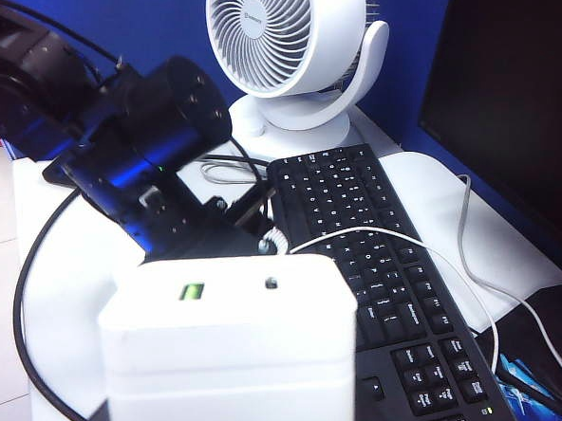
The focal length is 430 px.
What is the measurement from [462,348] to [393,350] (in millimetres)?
61

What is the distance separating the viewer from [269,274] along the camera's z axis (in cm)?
8.3

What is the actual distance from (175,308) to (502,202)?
22.61 inches

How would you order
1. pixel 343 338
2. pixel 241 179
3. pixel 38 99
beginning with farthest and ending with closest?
1. pixel 241 179
2. pixel 38 99
3. pixel 343 338

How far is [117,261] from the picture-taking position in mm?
558

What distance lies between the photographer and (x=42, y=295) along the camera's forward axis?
52.2cm

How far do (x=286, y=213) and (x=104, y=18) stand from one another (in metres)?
0.389

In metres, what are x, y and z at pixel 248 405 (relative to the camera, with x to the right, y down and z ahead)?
(-0.005, 0.032, 0.071)

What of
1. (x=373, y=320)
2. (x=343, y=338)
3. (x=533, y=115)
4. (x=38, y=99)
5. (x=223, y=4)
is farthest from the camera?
(x=223, y=4)

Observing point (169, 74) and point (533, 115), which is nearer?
point (169, 74)

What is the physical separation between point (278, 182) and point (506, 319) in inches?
12.00

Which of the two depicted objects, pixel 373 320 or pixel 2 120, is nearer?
pixel 2 120

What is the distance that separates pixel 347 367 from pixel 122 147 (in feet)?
0.789

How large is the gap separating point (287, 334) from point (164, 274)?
28mm

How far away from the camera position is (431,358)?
0.390m

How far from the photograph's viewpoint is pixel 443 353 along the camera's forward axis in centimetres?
39.2

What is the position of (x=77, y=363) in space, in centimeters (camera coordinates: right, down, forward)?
(-21.7, 16.3, 46.5)

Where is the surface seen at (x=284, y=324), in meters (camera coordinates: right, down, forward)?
(0.001, 0.018, 0.069)

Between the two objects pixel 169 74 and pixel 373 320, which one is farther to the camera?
pixel 373 320

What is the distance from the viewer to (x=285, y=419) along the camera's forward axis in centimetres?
7.2

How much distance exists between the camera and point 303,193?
0.546m

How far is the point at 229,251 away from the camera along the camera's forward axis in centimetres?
33.3

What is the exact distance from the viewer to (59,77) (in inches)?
10.28
